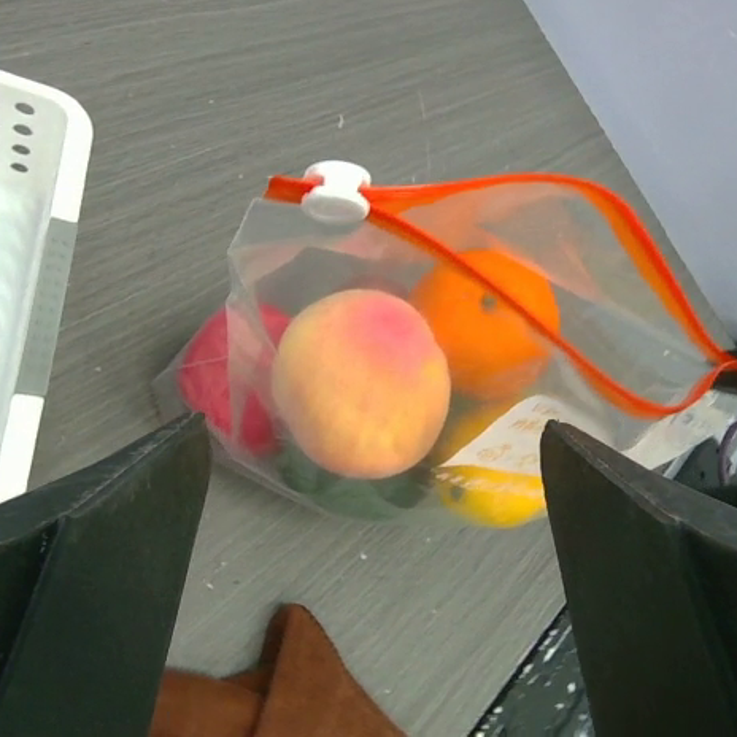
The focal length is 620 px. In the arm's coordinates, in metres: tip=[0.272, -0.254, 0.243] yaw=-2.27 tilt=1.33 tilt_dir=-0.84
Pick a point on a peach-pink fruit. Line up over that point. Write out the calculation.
Peach-pink fruit: at (359, 383)
Spot straight below the gripper: (164, 535)
Error right in the image ≈ 0.033 m
Error up in the image ≈ 0.043 m
Image right, in the arm's axes = (cos(yaw), sin(yaw)) = (cos(-2.27), sin(-2.27)) = (-0.644, -0.765)
Image up, in the arm's axes = (-sin(yaw), cos(yaw)) = (0.765, -0.644)
Move = error right * image right + error up * image up = 0.033 * (-0.644, -0.765) + 0.043 * (0.765, -0.644) = (0.012, -0.053) m
New position = tip + move = (0.272, -0.254) + (0.012, -0.053) = (0.284, -0.307) m
Length of the move = sqrt(0.012^2 + (-0.053)^2) = 0.054 m
Lined up before moving (within 0.02 m)? 0.054 >= 0.02, so no
